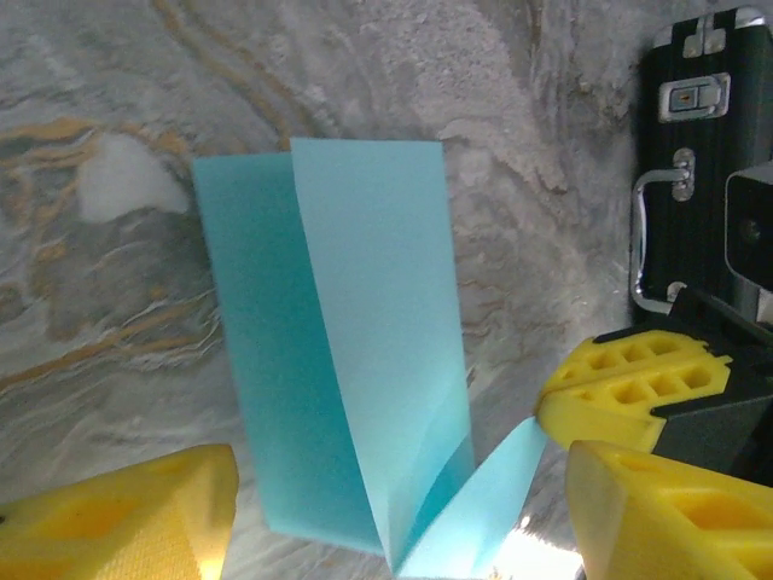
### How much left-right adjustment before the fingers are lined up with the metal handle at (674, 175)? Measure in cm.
right 19.1

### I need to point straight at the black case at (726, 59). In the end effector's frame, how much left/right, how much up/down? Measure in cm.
right 20.8 and up 7.6

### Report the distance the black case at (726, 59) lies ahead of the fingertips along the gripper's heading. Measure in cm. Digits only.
26.7

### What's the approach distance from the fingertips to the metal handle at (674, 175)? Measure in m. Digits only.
0.261

